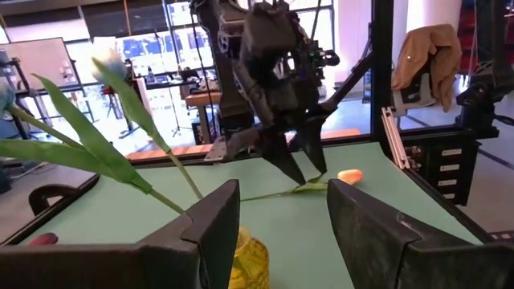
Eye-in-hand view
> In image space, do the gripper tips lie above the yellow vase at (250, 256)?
Yes
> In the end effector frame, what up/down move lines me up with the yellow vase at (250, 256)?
13.1 centimetres down
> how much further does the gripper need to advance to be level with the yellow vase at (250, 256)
Around 10.5 centimetres
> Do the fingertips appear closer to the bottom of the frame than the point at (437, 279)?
No
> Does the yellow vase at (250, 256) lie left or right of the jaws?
Left
